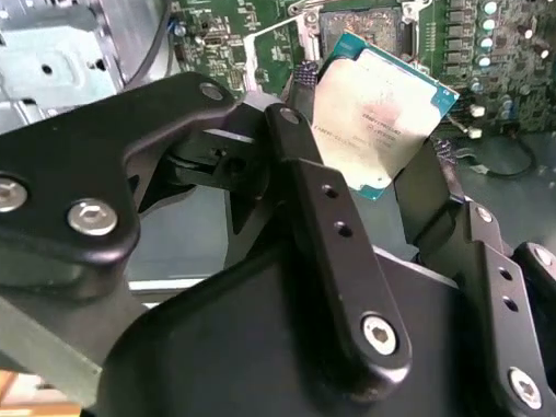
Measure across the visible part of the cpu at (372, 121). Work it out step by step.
Real span ≈ 4.2 cm
Edge pixels: (314, 88), (418, 148)
Span in the image = √((418 − 314)² + (148 − 88)²) = 120 px
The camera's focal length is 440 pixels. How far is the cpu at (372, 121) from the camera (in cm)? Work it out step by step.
Distance = focal length × real span ÷ span in the image = 440 × 4.2 ÷ 120 = 15.4 cm
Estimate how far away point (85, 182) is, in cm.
6.7
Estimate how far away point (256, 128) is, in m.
0.11
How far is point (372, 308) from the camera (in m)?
0.07
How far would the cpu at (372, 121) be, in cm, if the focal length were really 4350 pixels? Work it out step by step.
Distance = focal length × real span ÷ span in the image = 4350 × 4.2 ÷ 120 = 152.2 cm
